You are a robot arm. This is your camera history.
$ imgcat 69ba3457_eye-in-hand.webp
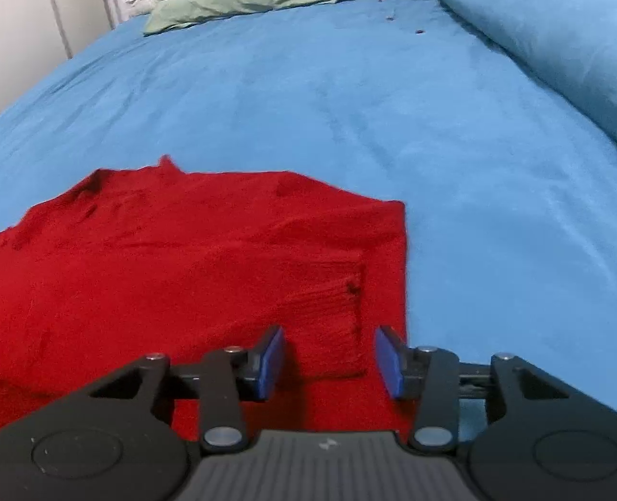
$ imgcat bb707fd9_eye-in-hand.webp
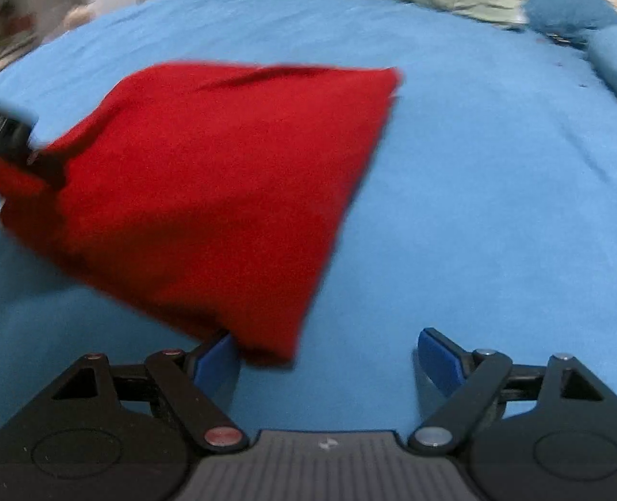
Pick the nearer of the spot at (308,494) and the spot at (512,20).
the spot at (308,494)
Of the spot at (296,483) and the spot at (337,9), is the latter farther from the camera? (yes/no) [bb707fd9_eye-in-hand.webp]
yes
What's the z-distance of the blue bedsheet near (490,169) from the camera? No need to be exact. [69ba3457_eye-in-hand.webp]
23 cm
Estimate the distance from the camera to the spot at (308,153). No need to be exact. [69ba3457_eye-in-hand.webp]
26 cm
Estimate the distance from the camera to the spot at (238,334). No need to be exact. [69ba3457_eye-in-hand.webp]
15 cm
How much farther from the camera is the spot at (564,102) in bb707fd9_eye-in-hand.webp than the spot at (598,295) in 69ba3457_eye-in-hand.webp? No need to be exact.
23 cm
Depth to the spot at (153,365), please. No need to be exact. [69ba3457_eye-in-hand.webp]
8 cm
